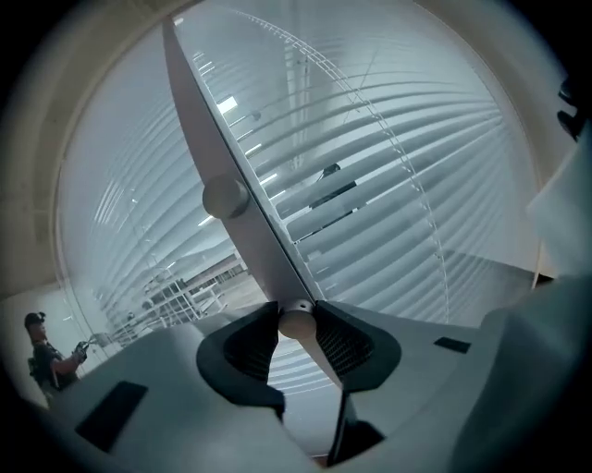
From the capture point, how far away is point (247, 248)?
3.89 inches

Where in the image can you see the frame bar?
[200,121]

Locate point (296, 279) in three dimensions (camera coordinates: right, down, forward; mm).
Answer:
(0, 33, 101)

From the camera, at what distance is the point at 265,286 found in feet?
0.33

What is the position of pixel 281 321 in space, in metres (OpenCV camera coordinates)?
(-0.010, 0.061, 0.090)

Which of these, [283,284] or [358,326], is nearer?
[358,326]

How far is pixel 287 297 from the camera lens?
10.1 cm

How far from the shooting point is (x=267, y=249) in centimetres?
9.9

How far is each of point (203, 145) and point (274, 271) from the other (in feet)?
0.40

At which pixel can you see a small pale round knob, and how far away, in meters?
(297,323), 0.090 meters

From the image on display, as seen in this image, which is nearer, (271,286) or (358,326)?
(358,326)

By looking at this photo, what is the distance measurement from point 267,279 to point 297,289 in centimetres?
2.4

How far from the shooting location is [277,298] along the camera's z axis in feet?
0.33

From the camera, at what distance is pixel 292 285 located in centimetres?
10.1

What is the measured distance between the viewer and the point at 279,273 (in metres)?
0.10

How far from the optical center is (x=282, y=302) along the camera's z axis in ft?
0.33

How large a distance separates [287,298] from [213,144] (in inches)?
5.54

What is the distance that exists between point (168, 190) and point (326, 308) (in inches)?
8.25

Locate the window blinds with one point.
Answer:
[397,175]
